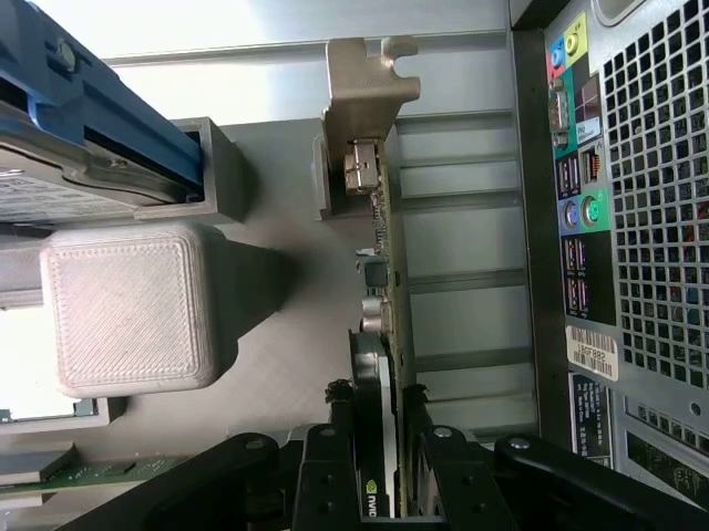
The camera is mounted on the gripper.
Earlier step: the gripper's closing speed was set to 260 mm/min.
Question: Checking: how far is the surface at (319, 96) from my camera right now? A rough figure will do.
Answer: 212 millimetres

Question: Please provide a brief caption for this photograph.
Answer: Robotic gripper with computer hardware components

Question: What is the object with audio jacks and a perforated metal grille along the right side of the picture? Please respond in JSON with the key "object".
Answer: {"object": "computer case"}

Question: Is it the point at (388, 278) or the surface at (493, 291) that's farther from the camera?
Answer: The surface at (493, 291)

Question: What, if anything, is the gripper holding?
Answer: An NVIDIA graphics card

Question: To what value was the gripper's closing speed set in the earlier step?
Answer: 260 mm/min

